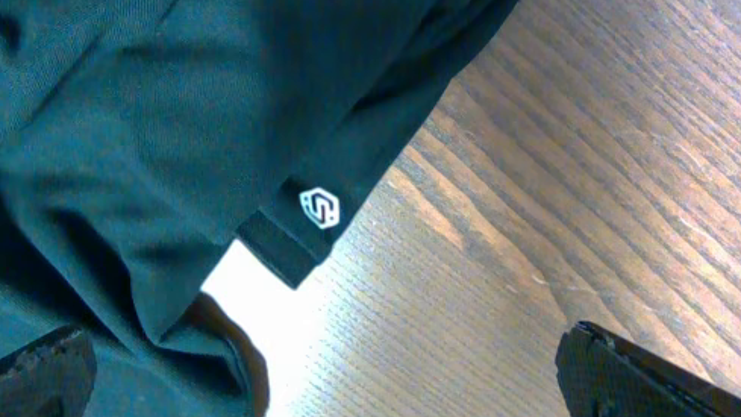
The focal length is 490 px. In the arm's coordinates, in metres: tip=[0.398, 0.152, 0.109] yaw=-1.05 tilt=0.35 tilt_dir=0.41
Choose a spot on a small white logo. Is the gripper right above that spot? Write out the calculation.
Small white logo: pixel (318, 203)
Going straight down, the gripper lands at: (315, 230)
Error right in the image ≈ 0.002 m
Error up in the image ≈ 0.011 m
Image right, in the arm's axes = (cos(yaw), sin(yaw)) = (cos(-1.05), sin(-1.05)) = (0.498, -0.867)
Image up, in the arm's axes = (-sin(yaw), cos(yaw)) = (0.867, 0.498)
Move = error right × image right + error up × image up = 0.002 × (0.498, -0.867) + 0.011 × (0.867, 0.498) = (0.011, 0.004) m
Goal = tip + move = (0.398, 0.152) + (0.011, 0.004) = (0.409, 0.156) m
Length of the move = √(0.011² + 0.004²) = 0.012 m
Lined up (within 0.02 m)? 0.012 < 0.02, so yes
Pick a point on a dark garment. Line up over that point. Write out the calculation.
Dark garment: pixel (131, 68)
Going straight down, the gripper lands at: (315, 230)
Error right in the image ≈ -0.068 m
Error up in the image ≈ 0.063 m
Image right, in the arm's axes = (cos(yaw), sin(yaw)) = (cos(-1.05), sin(-1.05)) = (0.498, -0.867)
Image up, in the arm's axes = (-sin(yaw), cos(yaw)) = (0.867, 0.498)
Move = error right × image right + error up × image up = -0.068 × (0.498, -0.867) + 0.063 × (0.867, 0.498) = (0.021, 0.090) m
Goal = tip + move = (0.398, 0.152) + (0.021, 0.090) = (0.419, 0.242) m
Length of the move = √(0.021² + 0.090²) = 0.092 m
Already lined up (within 0.02 m)? 0.092 ≥ 0.02, so no
